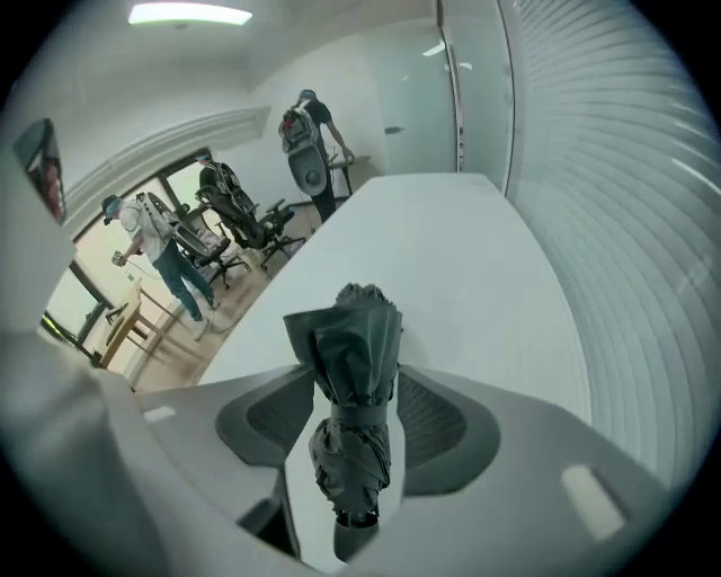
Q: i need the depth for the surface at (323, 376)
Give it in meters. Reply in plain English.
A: Its depth is about 0.101 meters.
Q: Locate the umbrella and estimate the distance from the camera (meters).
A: (352, 337), 0.094 meters
